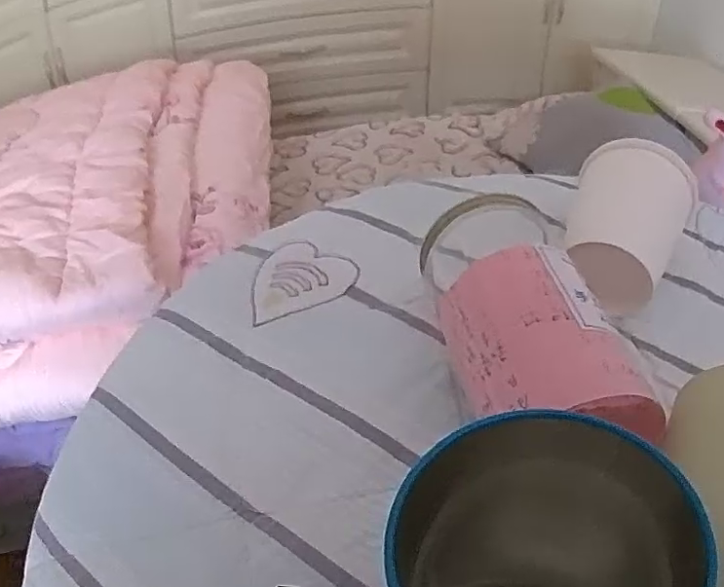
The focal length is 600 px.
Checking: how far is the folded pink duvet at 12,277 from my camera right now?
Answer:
roughly 662mm
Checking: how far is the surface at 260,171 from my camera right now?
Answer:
roughly 1008mm
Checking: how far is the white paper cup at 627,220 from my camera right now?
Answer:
roughly 277mm
